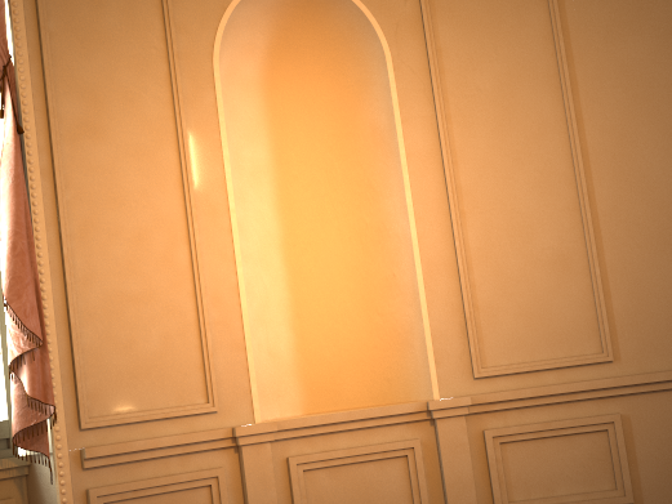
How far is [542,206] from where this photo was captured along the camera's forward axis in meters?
5.94

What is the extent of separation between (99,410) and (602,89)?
3.02m

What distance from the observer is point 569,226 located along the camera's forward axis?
5.92 meters

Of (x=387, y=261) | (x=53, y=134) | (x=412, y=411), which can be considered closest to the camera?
(x=53, y=134)

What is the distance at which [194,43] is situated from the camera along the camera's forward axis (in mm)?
5698

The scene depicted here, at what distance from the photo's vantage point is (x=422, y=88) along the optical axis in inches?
236

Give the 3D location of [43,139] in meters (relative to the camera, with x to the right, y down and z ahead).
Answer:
(-1.34, -0.51, 5.18)

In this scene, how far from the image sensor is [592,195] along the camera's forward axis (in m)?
5.92

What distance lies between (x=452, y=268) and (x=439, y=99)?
0.89m

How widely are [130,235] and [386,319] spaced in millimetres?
1505

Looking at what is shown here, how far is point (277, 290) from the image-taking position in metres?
6.11

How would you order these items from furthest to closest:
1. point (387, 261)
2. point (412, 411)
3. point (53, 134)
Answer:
point (387, 261)
point (412, 411)
point (53, 134)

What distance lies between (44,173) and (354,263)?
5.97ft

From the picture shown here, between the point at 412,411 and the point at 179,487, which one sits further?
the point at 412,411

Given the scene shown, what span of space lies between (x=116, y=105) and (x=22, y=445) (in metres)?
1.65

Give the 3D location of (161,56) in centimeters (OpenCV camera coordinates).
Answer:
(-86, -96, 560)

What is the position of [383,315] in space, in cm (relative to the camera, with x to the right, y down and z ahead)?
(25, 34, 611)

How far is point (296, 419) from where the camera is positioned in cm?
555

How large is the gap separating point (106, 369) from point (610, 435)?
8.28 ft

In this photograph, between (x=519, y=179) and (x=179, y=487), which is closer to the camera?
(x=179, y=487)

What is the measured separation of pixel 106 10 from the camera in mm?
5488

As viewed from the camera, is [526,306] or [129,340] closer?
[129,340]

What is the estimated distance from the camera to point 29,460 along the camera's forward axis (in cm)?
510
